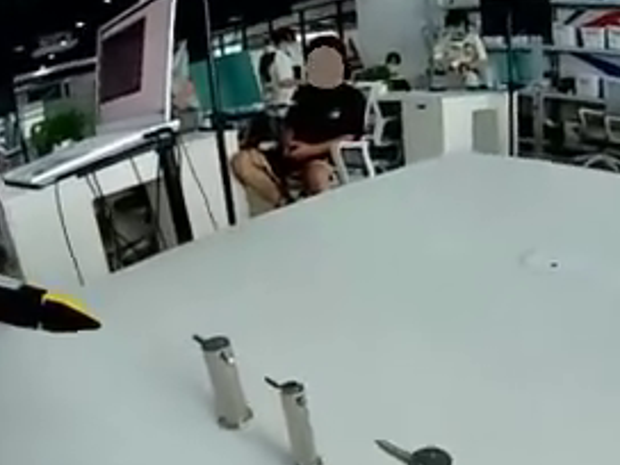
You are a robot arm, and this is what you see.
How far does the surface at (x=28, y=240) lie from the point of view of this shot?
72.9 in.
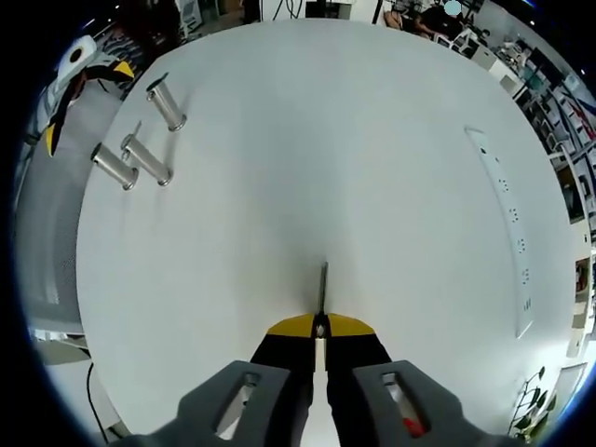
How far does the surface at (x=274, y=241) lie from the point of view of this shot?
5.3 in.
